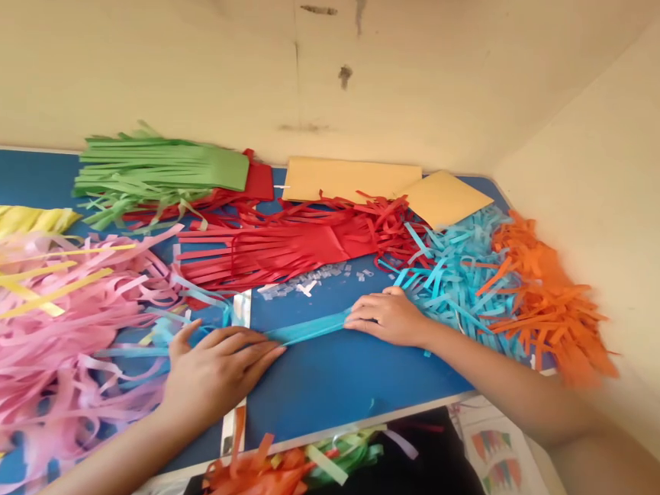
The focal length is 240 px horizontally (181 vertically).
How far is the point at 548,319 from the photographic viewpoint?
1.095 ft

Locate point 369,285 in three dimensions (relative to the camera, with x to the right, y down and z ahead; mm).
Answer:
(68, 84, 395)

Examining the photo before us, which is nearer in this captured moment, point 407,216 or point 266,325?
point 266,325

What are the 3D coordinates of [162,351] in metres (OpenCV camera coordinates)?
(-0.186, 0.161, 0.329)

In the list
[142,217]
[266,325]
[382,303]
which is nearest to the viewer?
[382,303]

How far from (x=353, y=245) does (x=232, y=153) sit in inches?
12.68

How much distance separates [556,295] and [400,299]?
0.954 feet

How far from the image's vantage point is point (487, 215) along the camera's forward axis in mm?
471

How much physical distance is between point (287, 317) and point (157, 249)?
0.238 metres

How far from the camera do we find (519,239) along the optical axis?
44.1 centimetres

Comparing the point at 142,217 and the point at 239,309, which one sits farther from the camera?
the point at 142,217

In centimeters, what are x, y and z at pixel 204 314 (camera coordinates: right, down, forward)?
(-16.2, 12.1, 37.3)

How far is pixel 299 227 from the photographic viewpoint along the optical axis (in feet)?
1.499

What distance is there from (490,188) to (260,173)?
0.587m

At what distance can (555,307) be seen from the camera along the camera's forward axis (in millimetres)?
334

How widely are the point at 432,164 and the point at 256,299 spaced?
0.546 m

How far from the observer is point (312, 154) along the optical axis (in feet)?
1.753

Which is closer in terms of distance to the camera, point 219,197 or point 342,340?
point 342,340

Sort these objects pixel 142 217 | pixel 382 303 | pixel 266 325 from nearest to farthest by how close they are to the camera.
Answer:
pixel 382 303, pixel 266 325, pixel 142 217

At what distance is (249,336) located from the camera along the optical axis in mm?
318

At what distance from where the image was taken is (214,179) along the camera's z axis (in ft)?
1.518

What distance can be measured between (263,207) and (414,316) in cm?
37.3

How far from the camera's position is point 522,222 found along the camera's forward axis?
0.477 m
